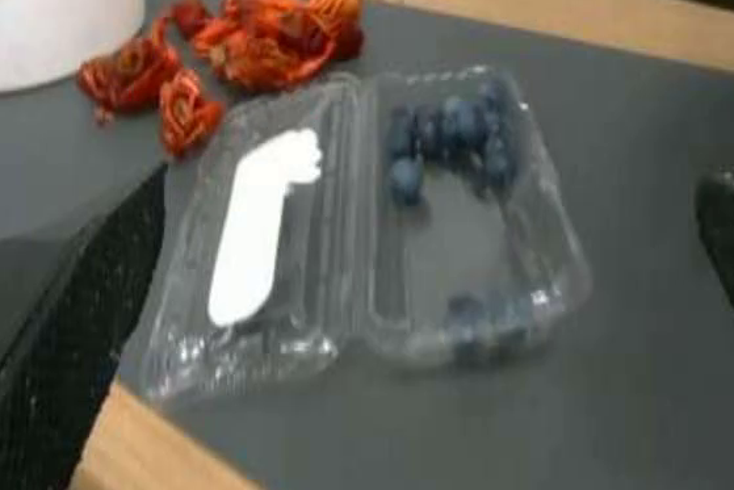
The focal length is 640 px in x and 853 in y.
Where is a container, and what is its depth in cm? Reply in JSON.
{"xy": [462, 276], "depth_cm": 34.3}
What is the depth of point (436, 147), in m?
0.42
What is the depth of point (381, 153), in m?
0.43
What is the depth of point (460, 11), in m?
0.61
